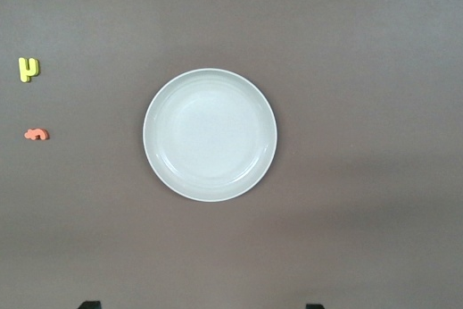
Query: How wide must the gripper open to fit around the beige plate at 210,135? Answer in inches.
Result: About 7.9in.
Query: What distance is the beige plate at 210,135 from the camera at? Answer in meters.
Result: Around 0.531m.
